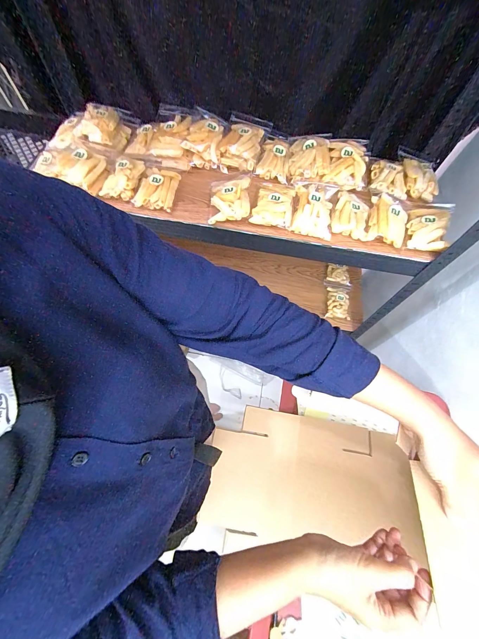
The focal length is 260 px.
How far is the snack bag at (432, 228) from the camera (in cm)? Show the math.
Edge pixels: (406, 225), (449, 225)
Actual size ≈ 8.9 cm
Apparent size = 449 - 406 = 43 px
Distance from the camera = focal length * actual size / apparent size = 260 * 8.9 / 43 = 53.8 cm
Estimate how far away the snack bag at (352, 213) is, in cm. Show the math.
Edge pixels: (350, 192), (350, 237)
Actual size ≈ 9.5 cm
Apparent size = 237 - 192 = 45 px
Distance from the camera = focal length * actual size / apparent size = 260 * 9.5 / 45 = 54.9 cm
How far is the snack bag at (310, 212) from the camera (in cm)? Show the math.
Edge pixels: (317, 184), (309, 237)
Actual size ≈ 11.2 cm
Apparent size = sqrt((317 - 309)^2 + (237 - 184)^2) = 54 px
Distance from the camera = focal length * actual size / apparent size = 260 * 11.2 / 54 = 53.9 cm
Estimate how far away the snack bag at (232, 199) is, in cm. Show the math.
Edge pixels: (240, 174), (240, 221)
Actual size ≈ 9.9 cm
Apparent size = 221 - 174 = 47 px
Distance from the camera = focal length * actual size / apparent size = 260 * 9.9 / 47 = 54.8 cm
